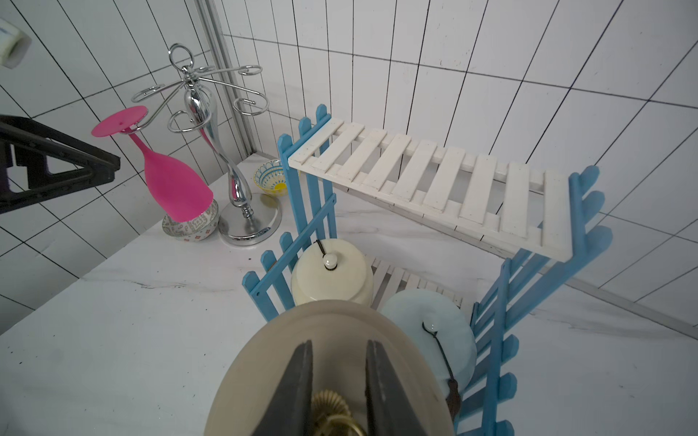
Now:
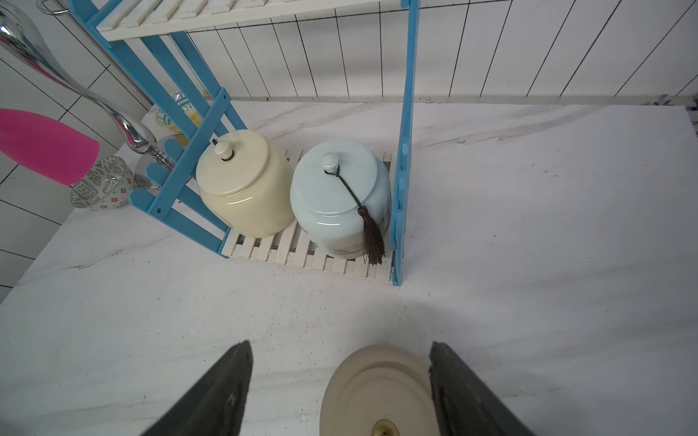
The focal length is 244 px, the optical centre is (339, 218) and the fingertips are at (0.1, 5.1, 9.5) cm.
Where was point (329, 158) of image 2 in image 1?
[431, 317]
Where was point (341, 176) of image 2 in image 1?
[438, 338]
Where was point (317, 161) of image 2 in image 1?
[415, 309]
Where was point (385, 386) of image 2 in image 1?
out of view
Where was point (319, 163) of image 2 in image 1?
[419, 315]
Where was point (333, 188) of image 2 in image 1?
[428, 346]
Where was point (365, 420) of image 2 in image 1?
out of view
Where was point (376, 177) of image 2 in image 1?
[470, 355]
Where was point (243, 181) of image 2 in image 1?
[340, 296]
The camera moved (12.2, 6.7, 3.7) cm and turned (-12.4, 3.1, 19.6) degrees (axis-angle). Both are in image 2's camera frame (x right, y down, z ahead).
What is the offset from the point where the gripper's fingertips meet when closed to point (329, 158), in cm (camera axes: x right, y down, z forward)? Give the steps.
Same point in image 1: (431, 317)
Lens distortion: small
Without the rotation = (431, 317) rotated by (12.4, -3.1, -19.6) degrees = (430, 228)
Shift in x = 430 - 329 = 101 px
Pixels from centre = 430 - 339 = 91 px
Depth = (focal length × move right - pixels from centre × move ahead) / shift = (244 × 12.2 - 91 × 3.7) / 101 = (2976.8 - 336.7) / 101 = 2640.1 / 101 = 26.1 cm
Right of the camera ≈ -1.1 cm
Down from the camera ≈ -6.0 cm
Offset = (right, down, depth) - fingertips = (-1.1, -6.0, 26.1) - (0.1, 5.1, 9.5) = (-1.2, -11.1, 16.6) cm
Between the fingers? no
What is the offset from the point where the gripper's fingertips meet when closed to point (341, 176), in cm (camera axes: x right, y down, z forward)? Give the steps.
Same point in image 1: (438, 338)
Lens distortion: small
Without the rotation = (438, 338) rotated by (12.4, -3.1, -19.6) degrees = (440, 243)
Shift in x = 440 - 341 = 99 px
Pixels from centre = 440 - 339 = 101 px
Depth = (focal length × move right - pixels from centre × move ahead) / shift = (244 × 12.2 - 101 × 3.7) / 99 = (2976.8 - 373.7) / 99 = 2603.1 / 99 = 26.3 cm
Right of the camera ≈ 0.2 cm
Down from the camera ≈ -4.2 cm
Offset = (right, down, depth) - fingertips = (0.2, -4.2, 26.3) - (0.1, 5.1, 9.5) = (0.1, -9.3, 16.8) cm
Between the fingers? no
